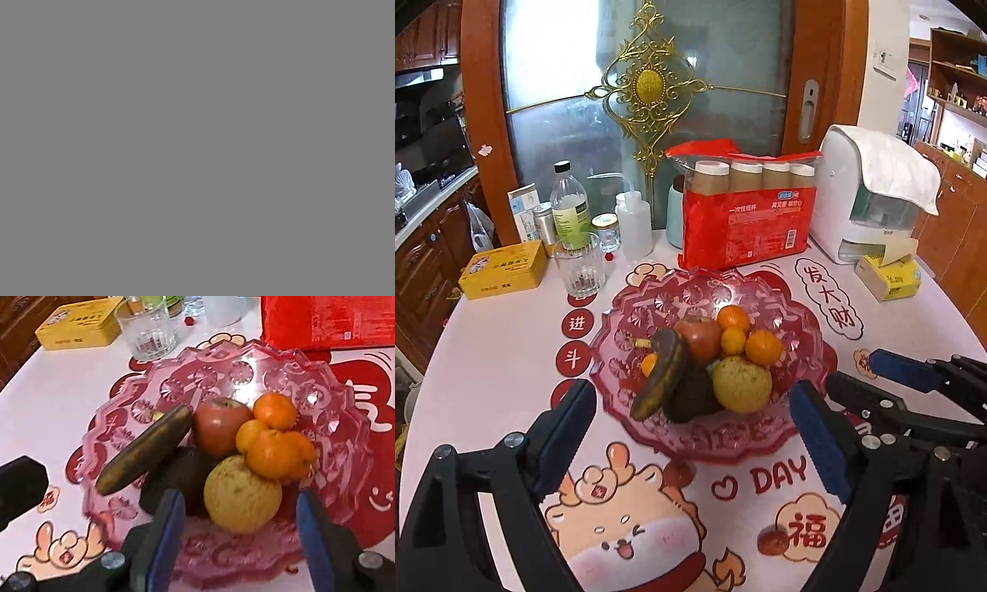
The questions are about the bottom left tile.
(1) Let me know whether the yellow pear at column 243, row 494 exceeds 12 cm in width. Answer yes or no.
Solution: no
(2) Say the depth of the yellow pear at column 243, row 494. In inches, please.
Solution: 9.8 in from the camera.
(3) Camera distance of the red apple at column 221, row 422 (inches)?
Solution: Around 12.5 in.
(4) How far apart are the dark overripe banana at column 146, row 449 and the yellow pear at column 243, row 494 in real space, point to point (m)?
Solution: 0.089 m
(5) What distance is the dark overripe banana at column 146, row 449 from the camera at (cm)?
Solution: 26.4 cm.
